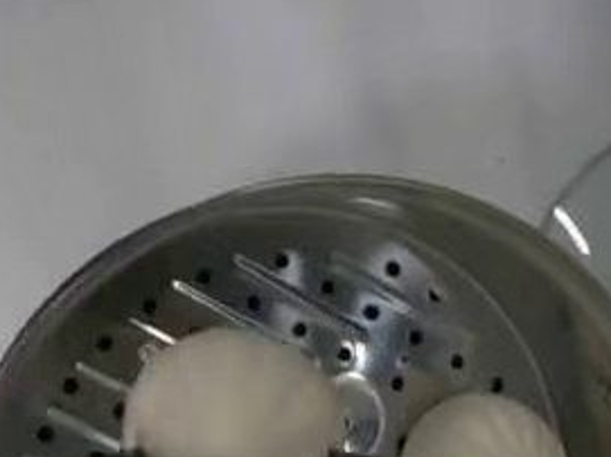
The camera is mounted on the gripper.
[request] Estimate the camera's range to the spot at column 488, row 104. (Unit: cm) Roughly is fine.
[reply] 55 cm
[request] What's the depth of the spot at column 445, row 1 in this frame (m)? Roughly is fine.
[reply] 0.55 m
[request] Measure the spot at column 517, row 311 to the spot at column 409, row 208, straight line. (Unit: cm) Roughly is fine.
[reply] 9 cm
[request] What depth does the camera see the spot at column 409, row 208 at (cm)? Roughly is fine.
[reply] 31 cm
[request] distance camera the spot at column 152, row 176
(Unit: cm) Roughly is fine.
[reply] 47 cm
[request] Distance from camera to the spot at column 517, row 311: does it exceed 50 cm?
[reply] no
